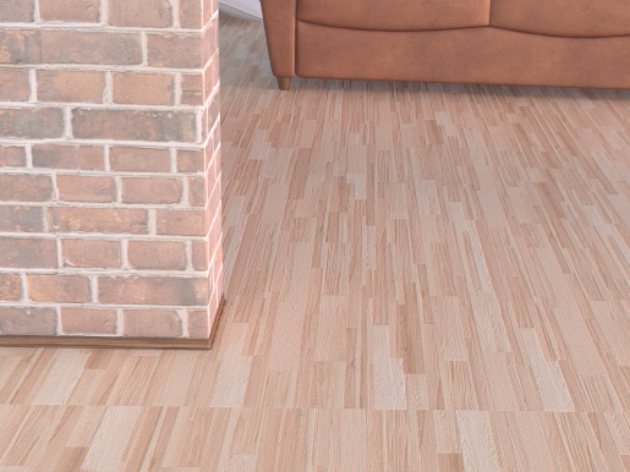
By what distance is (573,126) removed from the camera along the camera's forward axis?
333cm

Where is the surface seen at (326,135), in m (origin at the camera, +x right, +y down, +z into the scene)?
(0.03, -0.29, 3.17)

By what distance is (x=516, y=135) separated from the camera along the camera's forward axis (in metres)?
3.22

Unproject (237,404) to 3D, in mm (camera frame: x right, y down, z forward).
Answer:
(-117, 259, 1705)

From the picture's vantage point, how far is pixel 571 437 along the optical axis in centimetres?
161

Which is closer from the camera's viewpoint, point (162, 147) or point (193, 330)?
point (162, 147)

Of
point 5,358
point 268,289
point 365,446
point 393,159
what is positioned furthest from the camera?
point 393,159

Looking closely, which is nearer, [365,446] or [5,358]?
[365,446]

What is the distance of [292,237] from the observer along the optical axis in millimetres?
2383

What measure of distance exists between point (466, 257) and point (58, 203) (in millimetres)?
883

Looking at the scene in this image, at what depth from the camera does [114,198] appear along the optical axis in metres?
1.79

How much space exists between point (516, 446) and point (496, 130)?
71.5 inches

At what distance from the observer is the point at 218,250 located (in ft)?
6.47

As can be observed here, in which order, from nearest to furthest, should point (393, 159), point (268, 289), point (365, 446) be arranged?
point (365, 446) → point (268, 289) → point (393, 159)

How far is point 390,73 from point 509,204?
1.14m

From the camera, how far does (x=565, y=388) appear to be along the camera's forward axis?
175cm

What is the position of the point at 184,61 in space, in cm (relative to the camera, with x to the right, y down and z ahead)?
(-20, -27, 171)

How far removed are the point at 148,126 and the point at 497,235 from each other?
96 cm

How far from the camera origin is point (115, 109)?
1.74 metres

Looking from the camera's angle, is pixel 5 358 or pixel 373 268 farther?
pixel 373 268

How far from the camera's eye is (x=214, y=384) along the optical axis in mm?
1764

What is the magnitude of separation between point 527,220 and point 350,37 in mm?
1309

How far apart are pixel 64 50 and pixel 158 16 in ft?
0.51
